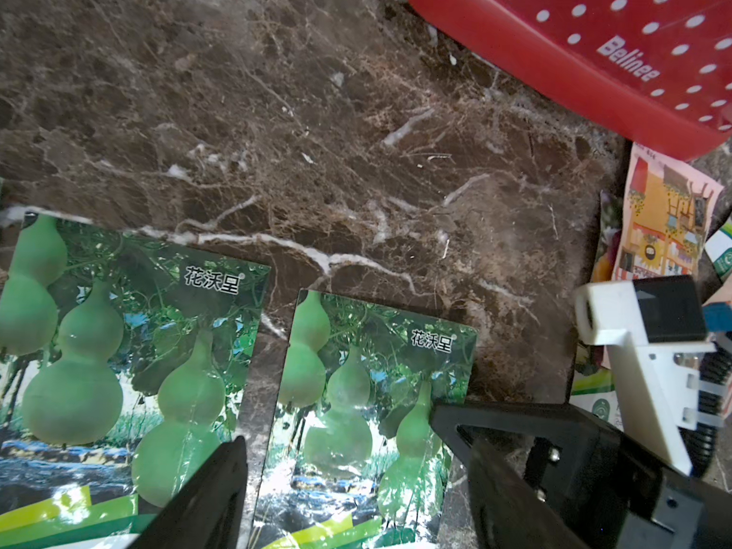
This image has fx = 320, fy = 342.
> Using depth, how far is the surface at (309, 32) from the peach shop packet at (665, 215)? No need to be exact.
12 inches
> Given the buried flower packet at (607, 224) and the surface at (213, 543), return the one closer to the camera.
The surface at (213, 543)
> Give me the range from the camera to the peach shop packet at (665, 215). No need to be exact.
11 inches
> How far does the surface at (278, 165) lie from the point of view of this shot? No need to be exact.
7 inches
> How far apart, point to point, are the surface at (573, 508) and the surface at (503, 509)? No need to be exact.
5 inches
> how much farther is the surface at (573, 508) compared to the surface at (503, 509)
No need to be exact.
3 inches
> From where this photo was taken, how far away is the surface at (385, 308)? No need to be exact.
8 inches
> depth of the surface at (384, 147)
No need to be exact.
8 inches
